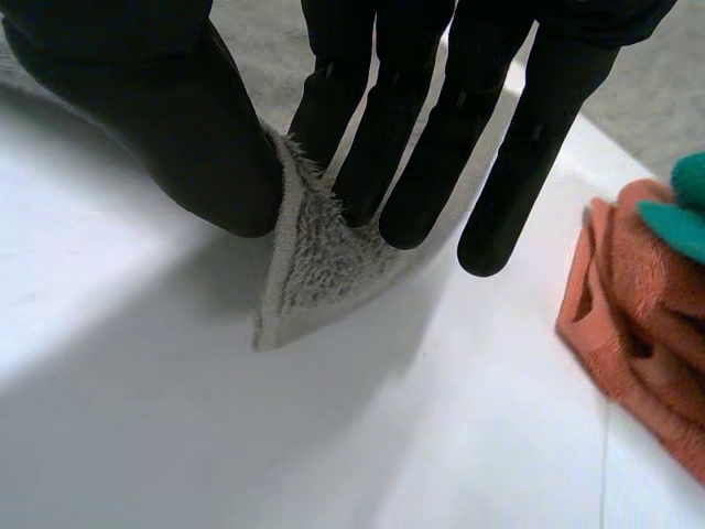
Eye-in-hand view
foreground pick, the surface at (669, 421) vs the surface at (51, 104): the surface at (51, 104)
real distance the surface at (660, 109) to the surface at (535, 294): 43.3 cm
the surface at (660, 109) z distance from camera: 51.8 cm
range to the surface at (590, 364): 22.2 cm
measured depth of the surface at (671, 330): 20.6 cm
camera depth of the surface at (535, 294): 24.6 cm
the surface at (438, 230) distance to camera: 23.0 cm
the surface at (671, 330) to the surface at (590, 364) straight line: 3.9 cm
